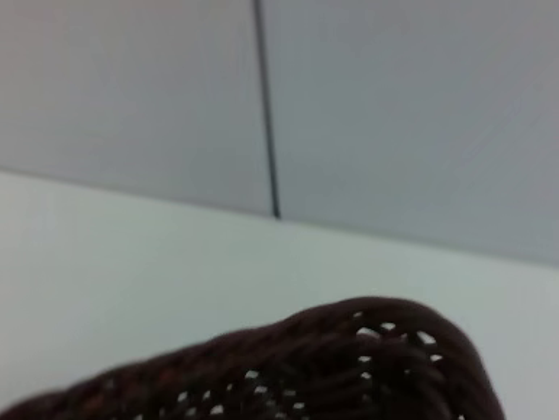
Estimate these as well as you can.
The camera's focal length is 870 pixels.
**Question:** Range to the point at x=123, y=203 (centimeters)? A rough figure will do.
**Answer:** About 50 centimeters

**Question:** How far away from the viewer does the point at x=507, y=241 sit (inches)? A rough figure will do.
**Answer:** About 18 inches

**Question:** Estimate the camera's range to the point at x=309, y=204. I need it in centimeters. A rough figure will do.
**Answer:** About 48 centimeters

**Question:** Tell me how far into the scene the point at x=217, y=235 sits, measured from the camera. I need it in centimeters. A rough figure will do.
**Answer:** About 48 centimeters

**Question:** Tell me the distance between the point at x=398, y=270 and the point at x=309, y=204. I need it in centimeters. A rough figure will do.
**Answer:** About 6 centimeters

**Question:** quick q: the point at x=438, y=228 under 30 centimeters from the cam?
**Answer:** No

